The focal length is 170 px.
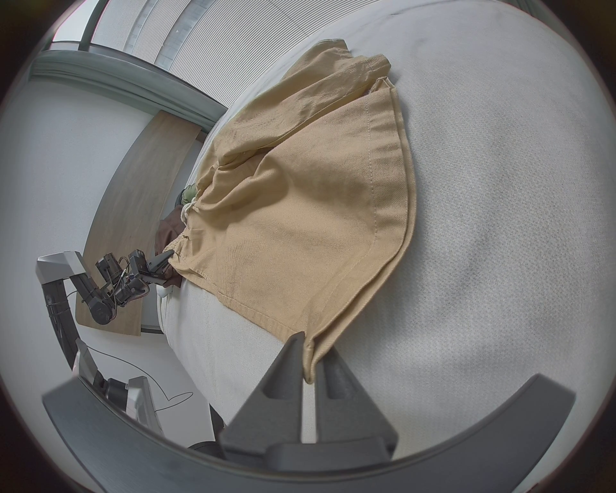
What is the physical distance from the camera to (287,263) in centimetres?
13.8

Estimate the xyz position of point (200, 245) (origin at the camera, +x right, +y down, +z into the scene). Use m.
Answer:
(-0.205, -0.003, 0.287)

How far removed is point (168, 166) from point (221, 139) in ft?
3.644

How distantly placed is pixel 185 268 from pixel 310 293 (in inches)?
11.54

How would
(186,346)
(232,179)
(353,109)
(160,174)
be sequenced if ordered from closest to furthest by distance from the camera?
(353,109) → (232,179) → (186,346) → (160,174)

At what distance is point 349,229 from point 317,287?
45 mm

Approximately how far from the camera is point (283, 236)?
0.145 m

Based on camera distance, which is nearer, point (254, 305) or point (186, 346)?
point (254, 305)

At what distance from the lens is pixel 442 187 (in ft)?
0.244

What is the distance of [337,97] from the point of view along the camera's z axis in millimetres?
125

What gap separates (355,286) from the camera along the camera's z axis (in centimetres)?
8.1

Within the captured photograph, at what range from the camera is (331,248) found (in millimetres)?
113

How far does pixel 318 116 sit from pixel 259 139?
0.068 m

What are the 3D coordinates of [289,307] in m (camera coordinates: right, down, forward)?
(-0.014, 0.047, 0.125)

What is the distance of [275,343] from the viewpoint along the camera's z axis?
125 mm

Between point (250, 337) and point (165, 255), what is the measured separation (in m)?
0.313

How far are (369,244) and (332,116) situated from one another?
0.107 m

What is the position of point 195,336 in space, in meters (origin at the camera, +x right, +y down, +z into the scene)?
(-0.204, 0.165, 0.246)

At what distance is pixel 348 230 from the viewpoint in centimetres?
10.6

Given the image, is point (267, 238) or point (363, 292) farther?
point (267, 238)

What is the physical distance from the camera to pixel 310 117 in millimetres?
139

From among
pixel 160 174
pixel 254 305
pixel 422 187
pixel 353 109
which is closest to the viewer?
pixel 422 187

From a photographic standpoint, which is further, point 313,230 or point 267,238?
point 267,238
